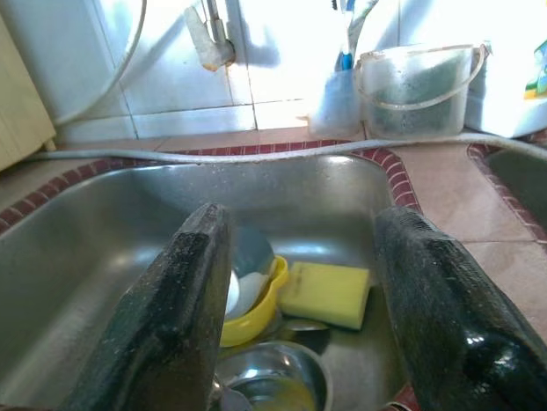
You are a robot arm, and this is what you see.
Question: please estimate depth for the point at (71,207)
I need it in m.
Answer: Maybe 0.442 metres.

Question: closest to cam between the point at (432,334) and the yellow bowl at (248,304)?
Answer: It looks like the point at (432,334) is nearer.

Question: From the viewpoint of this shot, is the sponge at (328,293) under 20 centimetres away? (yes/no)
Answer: No

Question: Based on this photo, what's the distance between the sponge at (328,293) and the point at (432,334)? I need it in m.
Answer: I'd say 0.337 metres.

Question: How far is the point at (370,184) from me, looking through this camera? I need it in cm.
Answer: 39.1 centimetres from the camera.

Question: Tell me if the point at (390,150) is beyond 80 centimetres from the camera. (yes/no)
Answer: No

